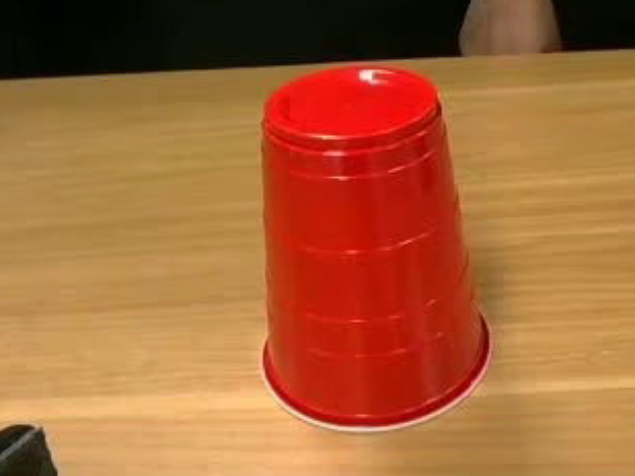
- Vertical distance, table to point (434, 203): 0.089 m
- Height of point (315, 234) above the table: 0.079 m
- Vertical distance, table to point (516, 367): 0.000 m
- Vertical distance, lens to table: 0.228 m
